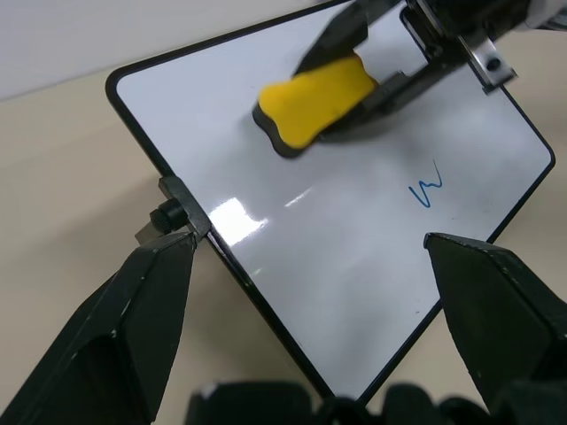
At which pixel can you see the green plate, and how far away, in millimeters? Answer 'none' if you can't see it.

none

